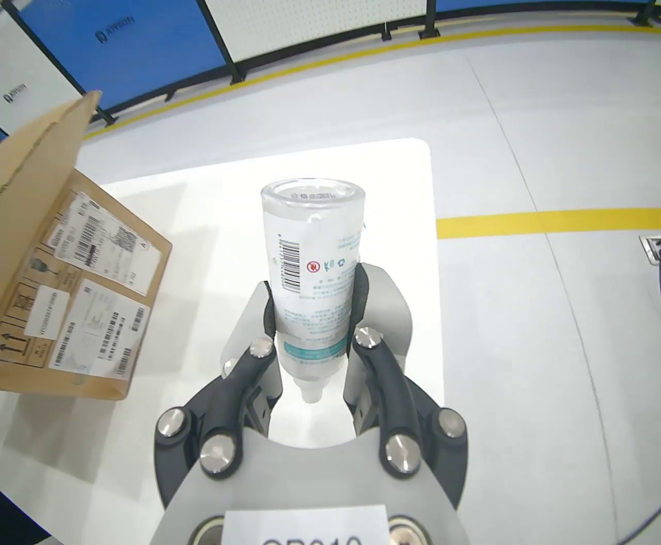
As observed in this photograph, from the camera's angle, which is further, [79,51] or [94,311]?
[79,51]

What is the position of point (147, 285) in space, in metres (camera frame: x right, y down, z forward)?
(-0.253, 0.019, 0.355)

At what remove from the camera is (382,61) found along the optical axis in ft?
5.45

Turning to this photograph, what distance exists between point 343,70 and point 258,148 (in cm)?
89.8

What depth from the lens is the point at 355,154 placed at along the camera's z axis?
39.0cm

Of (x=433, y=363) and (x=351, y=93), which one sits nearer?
(x=433, y=363)

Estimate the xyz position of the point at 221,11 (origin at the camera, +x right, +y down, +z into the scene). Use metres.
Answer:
(-0.739, -1.881, 1.632)

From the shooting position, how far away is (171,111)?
6.658 ft

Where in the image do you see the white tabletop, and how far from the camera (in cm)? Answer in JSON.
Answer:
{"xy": [217, 205], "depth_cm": 41.3}

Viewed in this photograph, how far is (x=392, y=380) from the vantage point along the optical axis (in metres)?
0.07

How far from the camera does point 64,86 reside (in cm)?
197.8

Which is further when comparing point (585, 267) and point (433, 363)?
point (585, 267)

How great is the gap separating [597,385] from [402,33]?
240.4 centimetres

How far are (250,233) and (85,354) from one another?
0.778 feet

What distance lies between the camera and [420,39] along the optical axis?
1693 millimetres

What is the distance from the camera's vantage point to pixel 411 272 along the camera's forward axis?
0.930 feet

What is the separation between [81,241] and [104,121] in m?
3.13

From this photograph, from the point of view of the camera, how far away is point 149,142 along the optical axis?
1870 millimetres
